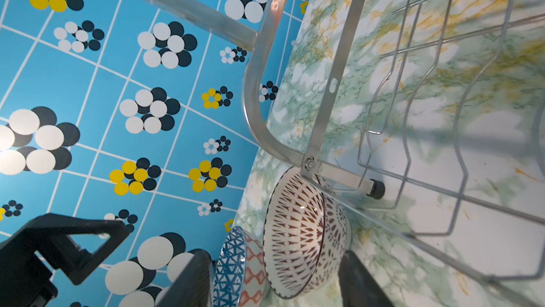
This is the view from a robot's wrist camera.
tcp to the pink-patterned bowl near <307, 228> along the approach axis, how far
Approx. 5.7 in.
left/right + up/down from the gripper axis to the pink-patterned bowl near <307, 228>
1.7 in to the right, 5.7 in down.
